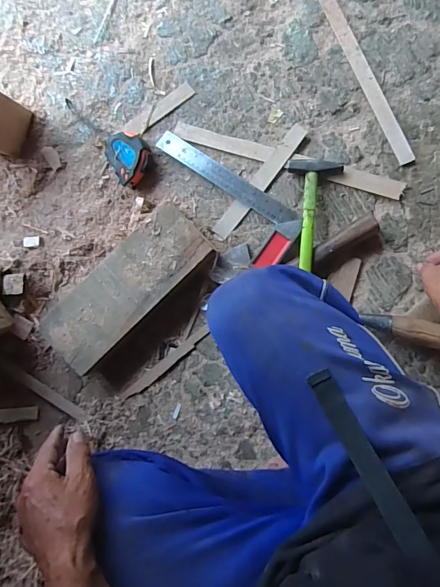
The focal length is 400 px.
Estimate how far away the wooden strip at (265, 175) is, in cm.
70.6
